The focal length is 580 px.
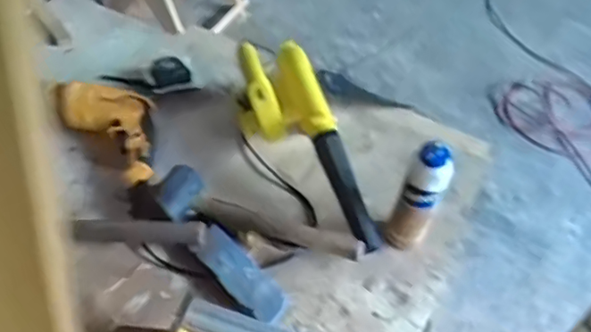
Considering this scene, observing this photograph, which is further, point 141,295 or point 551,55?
point 551,55

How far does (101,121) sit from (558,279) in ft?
4.896

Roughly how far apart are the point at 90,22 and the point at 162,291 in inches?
24.64

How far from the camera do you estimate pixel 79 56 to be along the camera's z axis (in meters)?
1.108

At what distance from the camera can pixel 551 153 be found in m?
2.231

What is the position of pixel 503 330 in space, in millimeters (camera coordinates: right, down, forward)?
(603, 476, 1665)

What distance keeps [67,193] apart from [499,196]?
5.099ft

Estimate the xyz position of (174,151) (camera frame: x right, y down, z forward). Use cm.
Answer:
(-20.8, -2.5, 98.9)

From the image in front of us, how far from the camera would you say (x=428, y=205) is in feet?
2.681

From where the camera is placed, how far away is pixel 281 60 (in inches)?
38.02

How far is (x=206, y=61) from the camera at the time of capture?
1.186 meters

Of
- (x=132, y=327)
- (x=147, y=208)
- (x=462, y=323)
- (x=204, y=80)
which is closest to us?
(x=132, y=327)

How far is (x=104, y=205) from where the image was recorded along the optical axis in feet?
2.948

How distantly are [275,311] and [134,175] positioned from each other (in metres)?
0.309

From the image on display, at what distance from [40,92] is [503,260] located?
1.453m

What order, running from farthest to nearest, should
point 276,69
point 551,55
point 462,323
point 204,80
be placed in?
point 551,55 > point 462,323 > point 204,80 > point 276,69

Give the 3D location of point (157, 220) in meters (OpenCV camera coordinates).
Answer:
(-0.202, 0.080, 0.842)

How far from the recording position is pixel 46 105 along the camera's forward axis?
96.6 centimetres

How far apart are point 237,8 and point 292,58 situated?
1.650 meters

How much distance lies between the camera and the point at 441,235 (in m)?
0.911

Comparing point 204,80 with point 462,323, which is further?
point 462,323

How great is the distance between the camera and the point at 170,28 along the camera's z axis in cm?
230.5

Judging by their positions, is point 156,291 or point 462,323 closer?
point 156,291
